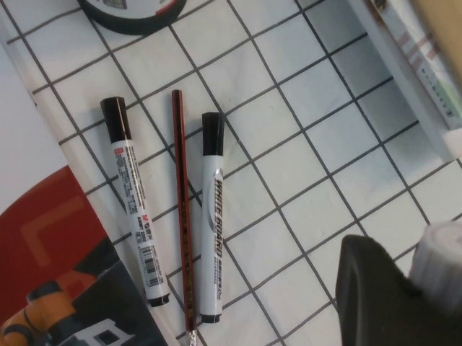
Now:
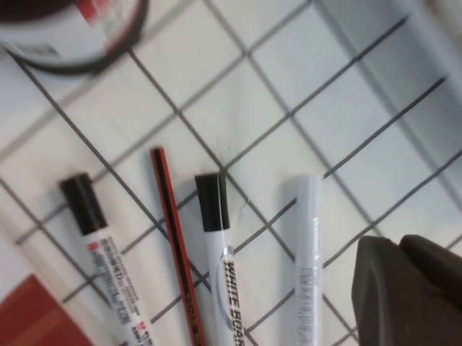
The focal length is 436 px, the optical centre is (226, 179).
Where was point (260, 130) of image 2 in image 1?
[255, 91]
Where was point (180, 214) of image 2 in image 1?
[186, 143]
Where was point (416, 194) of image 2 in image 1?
[364, 158]
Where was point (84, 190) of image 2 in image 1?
[120, 108]
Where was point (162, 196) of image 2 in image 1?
[176, 126]
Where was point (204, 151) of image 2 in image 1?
[212, 99]
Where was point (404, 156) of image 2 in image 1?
[359, 128]
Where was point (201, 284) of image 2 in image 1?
[194, 199]
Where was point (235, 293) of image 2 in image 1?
[220, 205]
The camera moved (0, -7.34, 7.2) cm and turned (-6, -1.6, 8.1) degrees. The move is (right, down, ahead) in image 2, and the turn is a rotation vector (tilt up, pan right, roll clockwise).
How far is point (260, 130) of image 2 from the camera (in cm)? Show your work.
In image 1: (255, 91)
Lens distortion: small
Corrected for the turn = (255, 91) rotated by (6, 1.6, -8.1) degrees = (252, 38)
Shift in y = 38 - 130 = -92 px
Pixels from centre = 38 - 179 = -141 px
Depth = (focal length * move down - pixels from centre * move ahead) / shift = (436 * (-7.34) - (-141) * 7.2) / (-92) = (-3200.24 - (-1015.2)) / (-92) = -2185.04 / (-92) = 23.8 cm
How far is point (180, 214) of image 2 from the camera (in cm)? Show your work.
In image 1: (186, 143)
Lens distortion: small
Corrected for the turn = (186, 143) rotated by (6, 1.6, -8.1) degrees = (190, 102)
Shift in y = 102 - 214 = -112 px
Pixels from centre = 102 - 179 = -77 px
Depth = (focal length * move down - pixels from centre * move ahead) / shift = (436 * (-7.34) - (-77) * 7.2) / (-112) = (-3200.24 - (-554.4)) / (-112) = -2645.84 / (-112) = 23.6 cm
